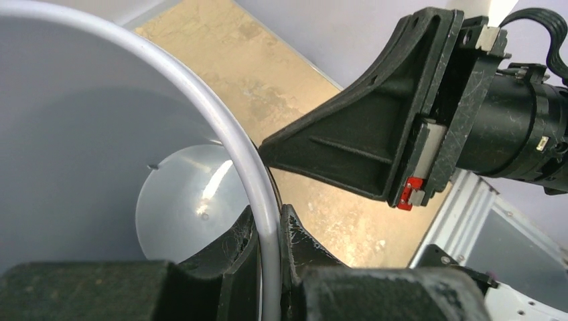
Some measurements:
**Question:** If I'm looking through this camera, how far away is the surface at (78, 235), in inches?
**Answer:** 8.2

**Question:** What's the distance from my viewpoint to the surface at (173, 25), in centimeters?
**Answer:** 59.7

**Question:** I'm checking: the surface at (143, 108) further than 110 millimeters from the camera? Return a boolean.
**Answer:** True

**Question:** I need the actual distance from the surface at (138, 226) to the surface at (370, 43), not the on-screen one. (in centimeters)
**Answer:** 51.4

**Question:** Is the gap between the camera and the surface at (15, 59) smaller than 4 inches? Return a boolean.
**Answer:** False

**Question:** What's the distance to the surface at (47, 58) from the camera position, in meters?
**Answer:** 0.145

